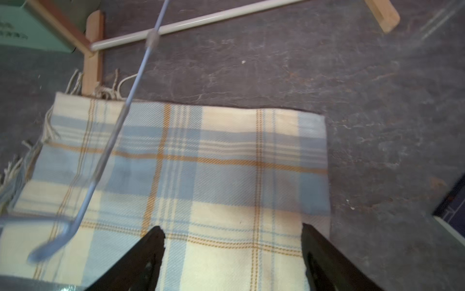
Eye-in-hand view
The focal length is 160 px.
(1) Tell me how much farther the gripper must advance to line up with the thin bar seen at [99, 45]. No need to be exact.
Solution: 12 inches.
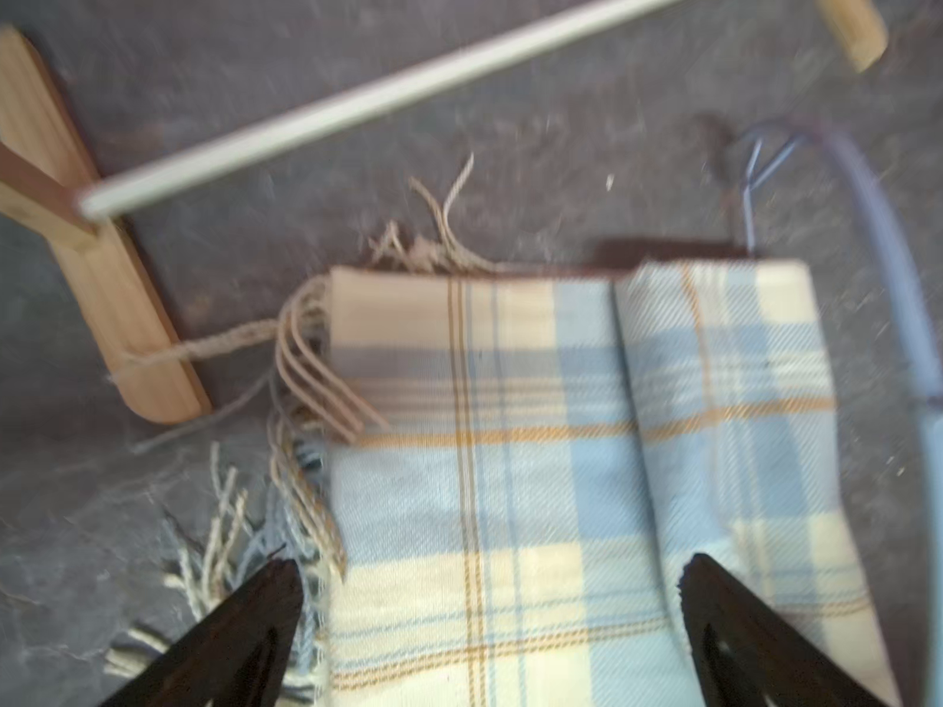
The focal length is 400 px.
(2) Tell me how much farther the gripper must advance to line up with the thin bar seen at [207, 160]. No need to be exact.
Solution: 7 inches.
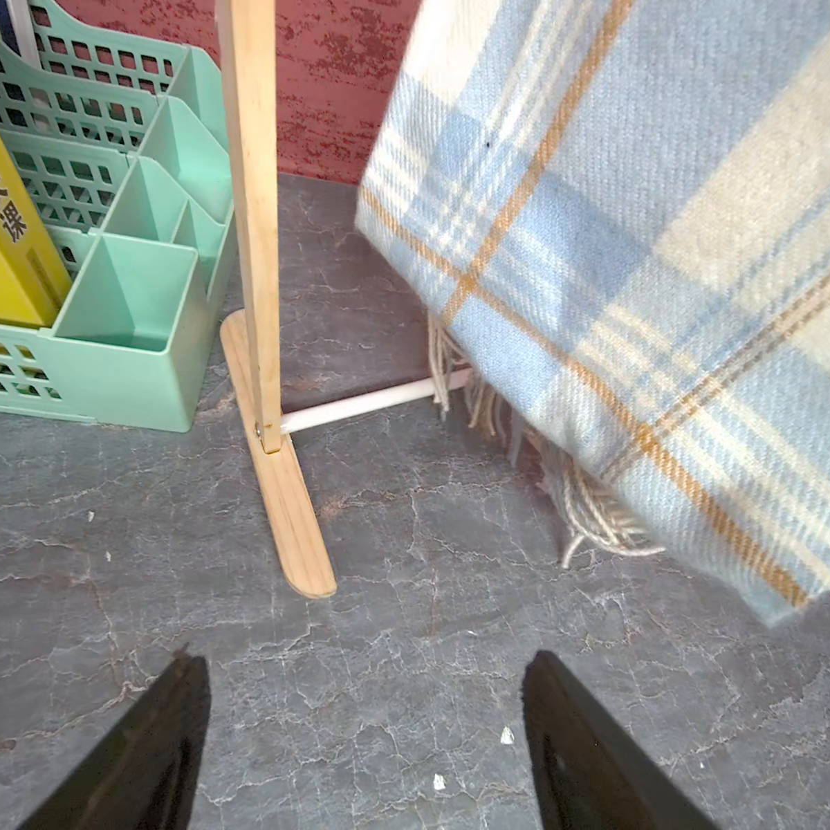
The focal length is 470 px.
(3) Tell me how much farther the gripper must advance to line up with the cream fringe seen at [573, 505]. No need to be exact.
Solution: 7 inches.
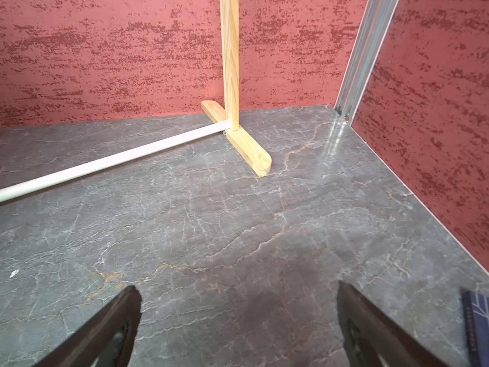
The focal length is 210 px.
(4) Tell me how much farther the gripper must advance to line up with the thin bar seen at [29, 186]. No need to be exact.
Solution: 6 inches.
